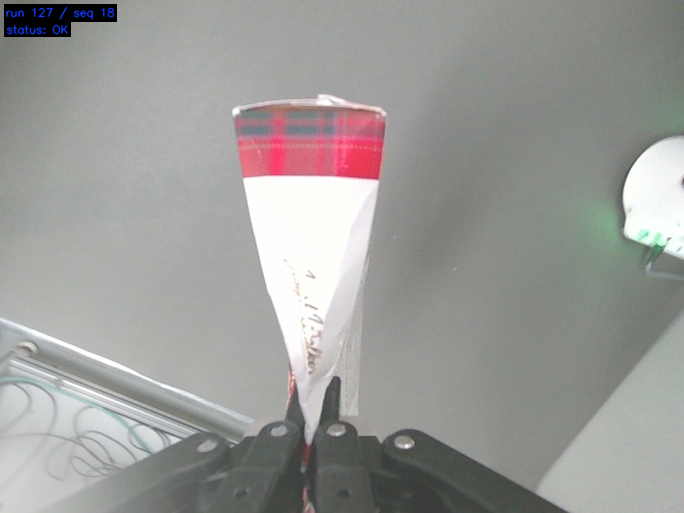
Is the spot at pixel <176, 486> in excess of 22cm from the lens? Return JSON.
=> {"estimate": false}
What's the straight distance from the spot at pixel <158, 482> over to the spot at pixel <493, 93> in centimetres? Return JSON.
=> {"estimate_cm": 62.8}
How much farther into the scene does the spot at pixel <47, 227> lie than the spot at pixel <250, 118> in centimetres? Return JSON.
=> {"estimate_cm": 44.8}
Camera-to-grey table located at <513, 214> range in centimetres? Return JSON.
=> {"estimate_cm": 65.1}
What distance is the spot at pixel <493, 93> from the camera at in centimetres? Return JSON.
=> {"estimate_cm": 58.9}
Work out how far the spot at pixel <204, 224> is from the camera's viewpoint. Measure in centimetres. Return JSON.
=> {"estimate_cm": 60.0}
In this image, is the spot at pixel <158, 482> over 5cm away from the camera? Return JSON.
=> {"estimate": true}
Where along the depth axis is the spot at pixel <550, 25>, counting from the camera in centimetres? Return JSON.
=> {"estimate_cm": 56.9}
